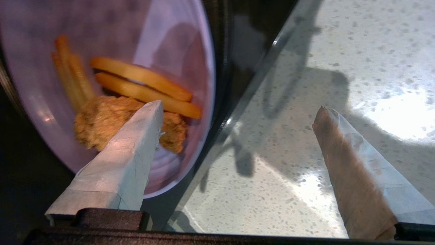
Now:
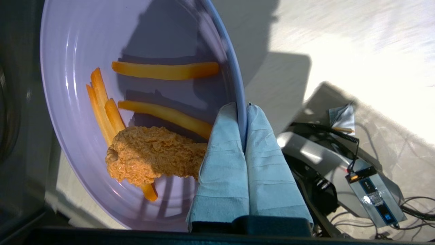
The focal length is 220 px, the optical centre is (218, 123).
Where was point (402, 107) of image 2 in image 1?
out of view
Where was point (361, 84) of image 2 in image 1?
out of view
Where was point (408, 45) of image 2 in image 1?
out of view
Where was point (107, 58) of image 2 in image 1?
out of view
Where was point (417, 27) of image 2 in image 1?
out of view
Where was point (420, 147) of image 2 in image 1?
out of view
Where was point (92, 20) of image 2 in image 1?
out of view
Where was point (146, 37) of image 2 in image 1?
out of view
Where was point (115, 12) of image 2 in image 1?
out of view
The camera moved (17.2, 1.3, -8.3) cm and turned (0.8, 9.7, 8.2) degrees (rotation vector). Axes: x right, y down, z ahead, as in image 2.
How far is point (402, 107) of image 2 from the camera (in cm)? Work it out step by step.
Match in image 1: out of view, so can't triangulate
Estimated depth ~ 19.6 cm
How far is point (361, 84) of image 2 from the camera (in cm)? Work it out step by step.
Match in image 1: out of view, so can't triangulate
Estimated depth ~ 19.7 cm
